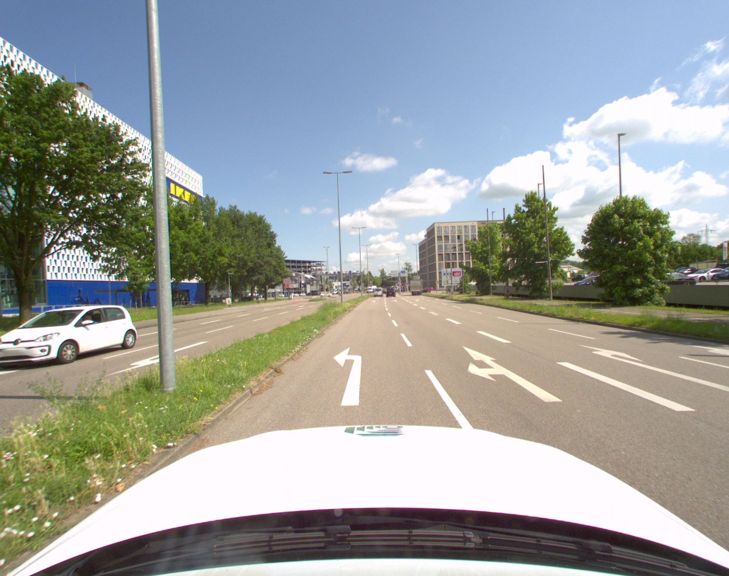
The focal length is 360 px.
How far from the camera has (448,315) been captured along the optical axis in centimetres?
2158

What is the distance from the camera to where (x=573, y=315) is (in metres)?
17.4

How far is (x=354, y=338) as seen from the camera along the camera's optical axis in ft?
38.8

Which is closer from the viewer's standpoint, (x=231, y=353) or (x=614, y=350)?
(x=231, y=353)

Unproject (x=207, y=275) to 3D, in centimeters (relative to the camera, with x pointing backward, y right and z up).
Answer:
(-5170, -2248, 179)

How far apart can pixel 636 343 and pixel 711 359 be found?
2.49 metres

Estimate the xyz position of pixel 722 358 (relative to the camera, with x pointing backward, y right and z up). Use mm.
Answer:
(-7649, 7719, -1504)

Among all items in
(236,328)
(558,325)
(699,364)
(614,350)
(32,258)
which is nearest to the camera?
(699,364)

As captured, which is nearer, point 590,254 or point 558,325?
point 558,325

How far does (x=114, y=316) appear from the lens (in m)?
11.4

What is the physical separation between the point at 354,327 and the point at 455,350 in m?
6.82

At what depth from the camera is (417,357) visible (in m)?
8.38

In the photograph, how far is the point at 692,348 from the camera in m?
8.89

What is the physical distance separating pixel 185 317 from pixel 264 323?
14.6m

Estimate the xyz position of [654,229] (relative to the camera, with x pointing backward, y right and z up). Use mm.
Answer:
(-20666, 16837, 3332)

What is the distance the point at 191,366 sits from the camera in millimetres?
6131

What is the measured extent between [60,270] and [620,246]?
55.8m

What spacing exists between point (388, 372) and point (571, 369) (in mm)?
3448

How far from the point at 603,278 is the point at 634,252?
215 centimetres

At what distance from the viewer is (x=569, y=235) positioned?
32.5 m

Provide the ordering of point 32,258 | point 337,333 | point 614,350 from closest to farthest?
point 614,350 → point 337,333 → point 32,258

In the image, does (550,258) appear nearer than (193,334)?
No

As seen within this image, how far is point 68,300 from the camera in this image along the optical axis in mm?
44208
